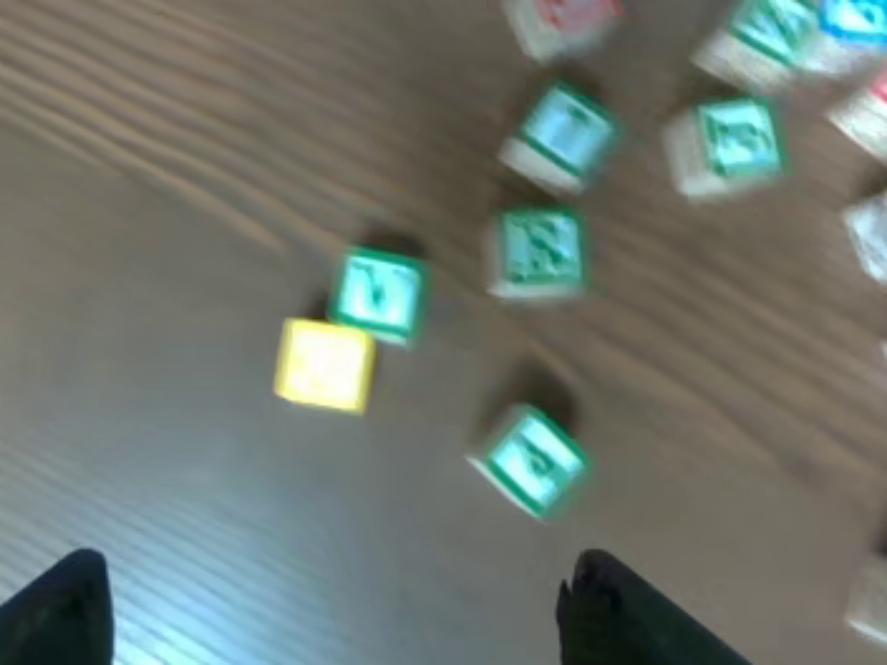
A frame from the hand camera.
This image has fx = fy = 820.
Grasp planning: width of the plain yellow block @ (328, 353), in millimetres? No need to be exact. Around 33 mm
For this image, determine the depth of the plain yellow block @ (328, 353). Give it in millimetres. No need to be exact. Around 309 mm
